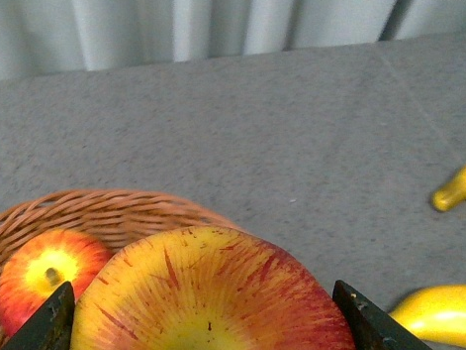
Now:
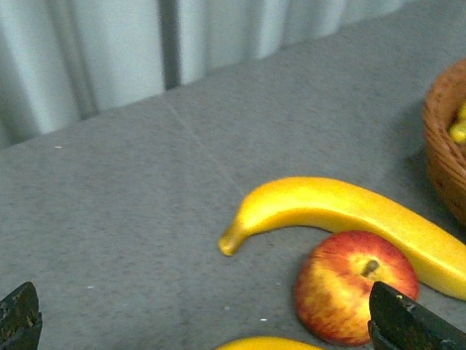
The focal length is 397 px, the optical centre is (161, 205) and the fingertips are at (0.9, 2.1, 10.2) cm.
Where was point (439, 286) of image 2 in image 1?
out of view
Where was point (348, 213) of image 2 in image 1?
out of view
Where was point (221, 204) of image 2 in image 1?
[433, 162]
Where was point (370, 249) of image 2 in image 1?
out of view
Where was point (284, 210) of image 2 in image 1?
out of view
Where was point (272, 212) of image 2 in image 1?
out of view
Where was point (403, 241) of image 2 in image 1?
out of view
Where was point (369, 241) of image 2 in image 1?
out of view
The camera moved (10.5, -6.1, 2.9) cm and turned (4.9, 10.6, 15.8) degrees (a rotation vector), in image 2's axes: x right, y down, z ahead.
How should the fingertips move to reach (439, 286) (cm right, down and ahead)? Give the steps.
In image 1: out of view, so can't triangulate
Depth by eye ~ 28.4 cm
Right of the camera ~ 20.2 cm
Down from the camera ~ 5.8 cm
Offset = (right, down, depth) - fingertips = (20.2, 5.8, 28.4) - (0.9, 2.1, 10.2) = (19.3, 3.7, 18.2) cm
Would closing now pinch that exact spot? no
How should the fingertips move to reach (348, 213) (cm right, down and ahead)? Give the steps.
In image 1: out of view, so can't triangulate
Depth by eye ~ 30.5 cm
Right of the camera ~ 14.6 cm
Down from the camera ~ 0.6 cm
Offset = (right, down, depth) - fingertips = (14.6, 0.6, 30.5) - (0.9, 2.1, 10.2) = (13.7, -1.5, 20.3) cm
Would closing now pinch that exact spot? no
